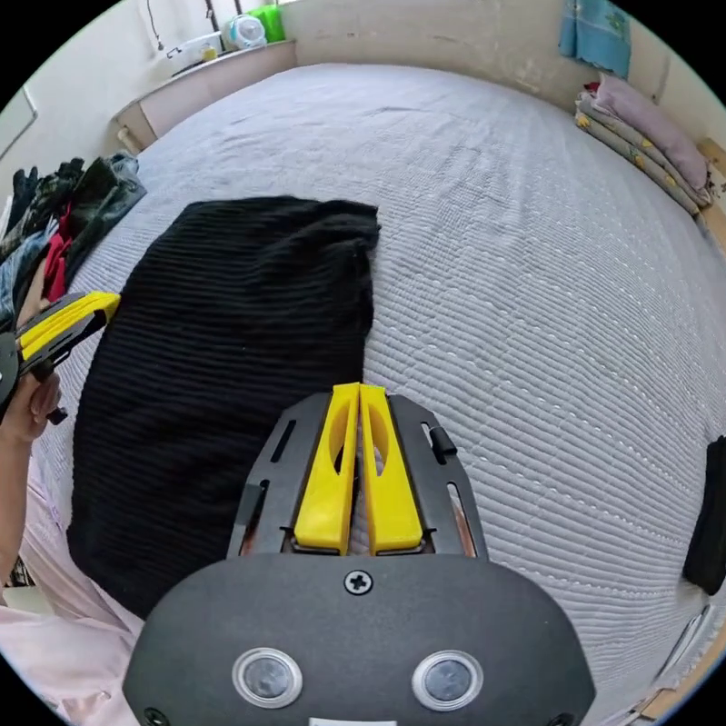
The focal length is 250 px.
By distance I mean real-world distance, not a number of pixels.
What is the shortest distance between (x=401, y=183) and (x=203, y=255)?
219 mm

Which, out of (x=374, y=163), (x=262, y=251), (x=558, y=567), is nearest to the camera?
(x=558, y=567)

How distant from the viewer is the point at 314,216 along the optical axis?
0.207m

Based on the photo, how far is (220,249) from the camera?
19.4 centimetres

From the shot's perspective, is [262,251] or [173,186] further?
[173,186]

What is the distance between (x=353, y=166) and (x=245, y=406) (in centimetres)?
30.3

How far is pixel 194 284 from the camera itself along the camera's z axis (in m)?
0.182

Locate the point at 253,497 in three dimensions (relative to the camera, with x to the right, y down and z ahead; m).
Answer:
(-0.031, 0.038, 0.063)

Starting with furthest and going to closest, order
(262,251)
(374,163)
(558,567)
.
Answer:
(374,163), (262,251), (558,567)

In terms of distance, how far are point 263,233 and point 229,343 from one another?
0.107 metres

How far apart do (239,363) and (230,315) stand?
0.040 metres

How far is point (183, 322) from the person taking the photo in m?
0.171

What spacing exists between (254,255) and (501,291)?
0.205m

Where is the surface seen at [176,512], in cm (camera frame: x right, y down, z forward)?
(-12.0, 9.3, 11.9)

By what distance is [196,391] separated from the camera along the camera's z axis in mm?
148

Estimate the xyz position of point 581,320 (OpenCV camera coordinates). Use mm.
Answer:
(194, -42, 177)

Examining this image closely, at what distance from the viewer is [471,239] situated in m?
0.214

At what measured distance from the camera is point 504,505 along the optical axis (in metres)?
0.131

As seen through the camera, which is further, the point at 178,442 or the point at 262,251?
the point at 262,251

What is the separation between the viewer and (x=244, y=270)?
0.186 m

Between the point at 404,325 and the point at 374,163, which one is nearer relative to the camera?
the point at 404,325

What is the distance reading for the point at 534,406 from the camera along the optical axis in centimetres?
15.4

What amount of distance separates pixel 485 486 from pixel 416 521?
10.6 centimetres
